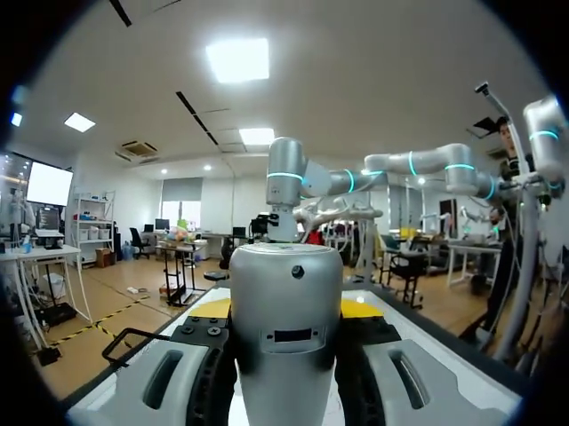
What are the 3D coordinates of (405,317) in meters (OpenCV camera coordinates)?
(0.320, 0.268, 0.391)

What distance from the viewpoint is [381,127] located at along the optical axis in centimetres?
258.6

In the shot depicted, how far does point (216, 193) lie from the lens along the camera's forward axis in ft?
15.417

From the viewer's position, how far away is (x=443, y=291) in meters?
2.114

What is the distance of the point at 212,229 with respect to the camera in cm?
462.2

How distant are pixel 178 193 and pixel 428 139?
242.87 inches

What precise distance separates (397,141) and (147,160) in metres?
5.686

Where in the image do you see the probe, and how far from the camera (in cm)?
[286,356], 6.3 cm

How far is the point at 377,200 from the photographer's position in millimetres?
4589

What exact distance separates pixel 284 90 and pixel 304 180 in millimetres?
2032

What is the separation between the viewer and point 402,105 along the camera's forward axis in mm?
1872

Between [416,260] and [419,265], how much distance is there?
0.083 meters

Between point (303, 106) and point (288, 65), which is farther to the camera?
point (303, 106)

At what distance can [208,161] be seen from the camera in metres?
4.032

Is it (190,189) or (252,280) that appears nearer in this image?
(252,280)

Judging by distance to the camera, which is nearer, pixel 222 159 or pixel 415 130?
pixel 415 130

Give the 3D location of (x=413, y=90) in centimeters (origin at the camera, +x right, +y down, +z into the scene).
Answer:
(153.9, -159.1, 151.7)

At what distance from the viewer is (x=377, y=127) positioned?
8.548 ft
